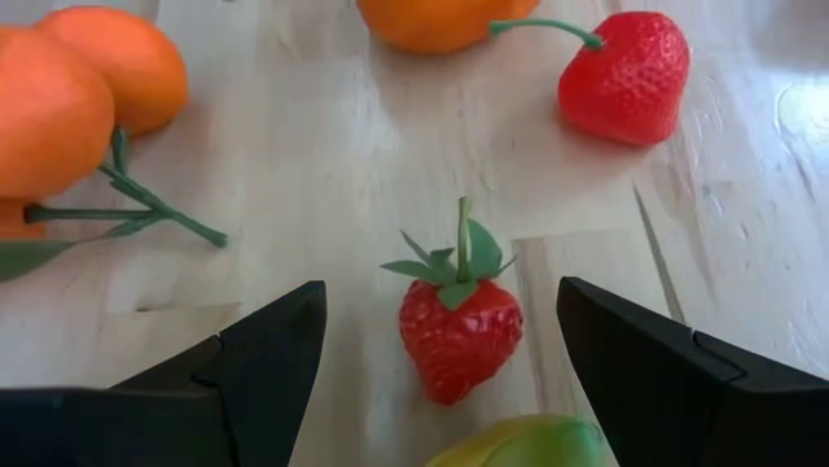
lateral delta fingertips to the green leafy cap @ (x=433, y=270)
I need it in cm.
0.5 cm left
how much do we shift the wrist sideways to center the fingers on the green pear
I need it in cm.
1.7 cm right
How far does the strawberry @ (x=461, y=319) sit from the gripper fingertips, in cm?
0.8 cm
